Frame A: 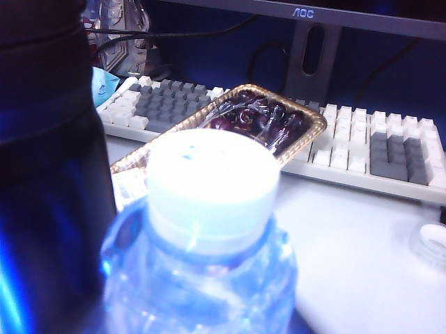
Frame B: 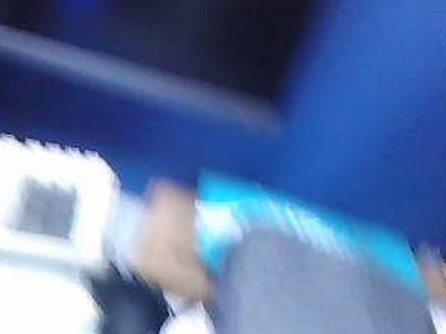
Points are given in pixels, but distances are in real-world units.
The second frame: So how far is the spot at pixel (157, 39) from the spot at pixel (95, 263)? 19.4 cm.
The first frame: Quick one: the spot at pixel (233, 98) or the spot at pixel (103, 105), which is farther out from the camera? The spot at pixel (103, 105).
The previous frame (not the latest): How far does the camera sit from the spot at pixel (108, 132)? 43.2 cm.
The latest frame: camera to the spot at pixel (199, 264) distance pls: 60.1 cm.
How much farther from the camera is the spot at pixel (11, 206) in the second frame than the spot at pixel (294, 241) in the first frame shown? 26.5 cm.
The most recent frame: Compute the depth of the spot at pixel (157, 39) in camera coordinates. 54.3 cm.
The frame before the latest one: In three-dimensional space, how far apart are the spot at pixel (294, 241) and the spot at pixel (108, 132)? 28.6 cm.
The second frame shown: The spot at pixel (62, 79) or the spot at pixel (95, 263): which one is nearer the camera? The spot at pixel (95, 263).
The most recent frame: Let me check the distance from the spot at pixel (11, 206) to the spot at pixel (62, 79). 16.9 cm.
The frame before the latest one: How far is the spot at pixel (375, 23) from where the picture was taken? 33.3 cm.
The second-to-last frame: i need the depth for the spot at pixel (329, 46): 44.7 cm.
